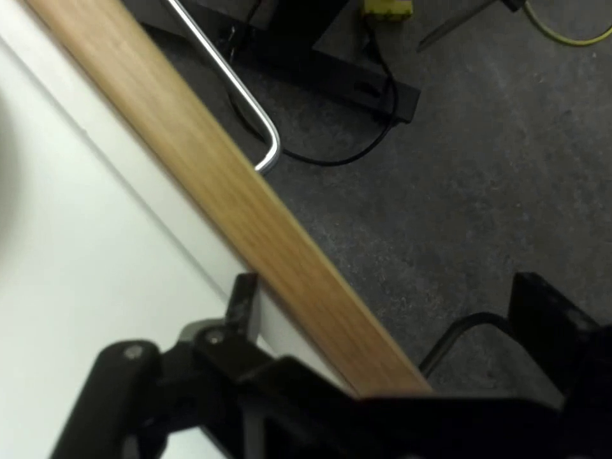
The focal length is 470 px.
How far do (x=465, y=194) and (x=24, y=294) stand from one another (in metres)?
0.991

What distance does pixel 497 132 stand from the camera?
41.91 inches

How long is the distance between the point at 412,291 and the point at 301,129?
0.422 metres

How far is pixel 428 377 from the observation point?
1033mm

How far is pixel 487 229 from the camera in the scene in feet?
3.495

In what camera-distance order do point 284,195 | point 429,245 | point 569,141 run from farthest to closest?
1. point 569,141
2. point 429,245
3. point 284,195

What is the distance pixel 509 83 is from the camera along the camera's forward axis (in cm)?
106.8

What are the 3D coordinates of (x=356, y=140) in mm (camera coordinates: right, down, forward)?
(104, -186, 984)

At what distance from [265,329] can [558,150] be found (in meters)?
1.131

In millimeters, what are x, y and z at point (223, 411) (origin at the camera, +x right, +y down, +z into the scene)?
(-21, 45, 116)

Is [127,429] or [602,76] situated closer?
[127,429]

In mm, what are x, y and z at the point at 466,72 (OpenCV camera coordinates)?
(352, -346, 1042)

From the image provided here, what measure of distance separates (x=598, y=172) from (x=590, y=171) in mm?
25

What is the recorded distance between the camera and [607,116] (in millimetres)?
1132

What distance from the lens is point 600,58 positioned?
112.1 cm

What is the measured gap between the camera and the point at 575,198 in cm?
111.8

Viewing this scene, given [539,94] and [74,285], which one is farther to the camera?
[539,94]

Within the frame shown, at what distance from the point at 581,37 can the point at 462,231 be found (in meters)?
0.536

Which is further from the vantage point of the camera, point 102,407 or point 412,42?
point 412,42

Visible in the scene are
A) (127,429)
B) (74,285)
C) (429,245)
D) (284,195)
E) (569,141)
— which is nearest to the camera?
(127,429)

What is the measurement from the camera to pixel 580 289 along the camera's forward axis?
1.130 meters

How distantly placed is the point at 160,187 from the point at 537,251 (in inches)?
43.38

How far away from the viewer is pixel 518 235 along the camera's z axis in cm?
108.5
